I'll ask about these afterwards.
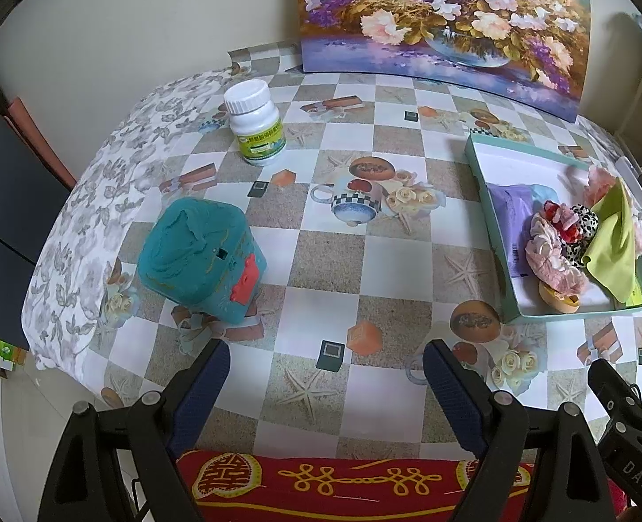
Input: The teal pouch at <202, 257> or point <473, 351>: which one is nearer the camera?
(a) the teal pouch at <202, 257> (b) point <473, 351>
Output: (a) the teal pouch at <202, 257>
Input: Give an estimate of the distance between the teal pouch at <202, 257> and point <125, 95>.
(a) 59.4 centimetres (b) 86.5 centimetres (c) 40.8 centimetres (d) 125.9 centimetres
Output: (b) 86.5 centimetres
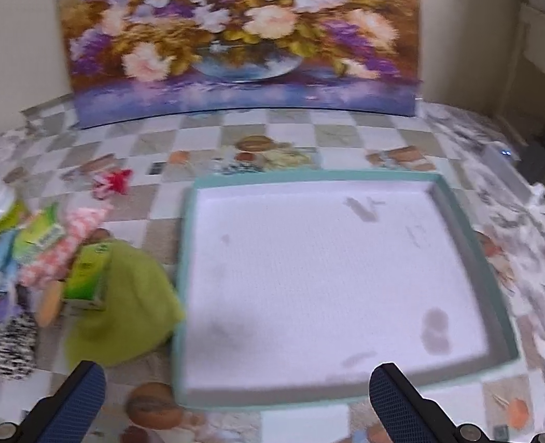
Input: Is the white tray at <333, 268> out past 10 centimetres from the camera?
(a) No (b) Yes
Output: (b) Yes
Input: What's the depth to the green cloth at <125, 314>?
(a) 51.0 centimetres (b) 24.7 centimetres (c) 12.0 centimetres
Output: (b) 24.7 centimetres
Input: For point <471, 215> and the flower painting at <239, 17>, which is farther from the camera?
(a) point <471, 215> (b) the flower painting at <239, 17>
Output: (b) the flower painting at <239, 17>
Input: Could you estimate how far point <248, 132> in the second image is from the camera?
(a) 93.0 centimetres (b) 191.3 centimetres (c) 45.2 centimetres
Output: (c) 45.2 centimetres
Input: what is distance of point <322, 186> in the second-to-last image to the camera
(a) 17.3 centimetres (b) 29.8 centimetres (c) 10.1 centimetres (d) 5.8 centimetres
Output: (b) 29.8 centimetres
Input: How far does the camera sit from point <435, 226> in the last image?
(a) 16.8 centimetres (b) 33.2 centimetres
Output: (b) 33.2 centimetres
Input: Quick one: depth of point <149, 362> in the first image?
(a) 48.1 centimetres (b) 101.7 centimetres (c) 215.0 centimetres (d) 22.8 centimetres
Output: (d) 22.8 centimetres
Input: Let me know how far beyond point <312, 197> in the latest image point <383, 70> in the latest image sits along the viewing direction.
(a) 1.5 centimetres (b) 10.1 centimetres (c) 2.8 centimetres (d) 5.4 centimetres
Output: (b) 10.1 centimetres
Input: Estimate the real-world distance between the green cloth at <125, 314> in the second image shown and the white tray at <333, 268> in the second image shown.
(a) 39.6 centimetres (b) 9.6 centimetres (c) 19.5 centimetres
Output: (c) 19.5 centimetres
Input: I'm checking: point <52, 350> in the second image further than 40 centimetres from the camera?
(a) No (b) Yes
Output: (a) No
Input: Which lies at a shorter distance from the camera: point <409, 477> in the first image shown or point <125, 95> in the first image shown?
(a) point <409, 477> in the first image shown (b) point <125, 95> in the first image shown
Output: (a) point <409, 477> in the first image shown
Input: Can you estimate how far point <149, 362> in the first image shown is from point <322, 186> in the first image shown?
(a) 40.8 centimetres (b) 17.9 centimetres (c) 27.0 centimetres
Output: (c) 27.0 centimetres
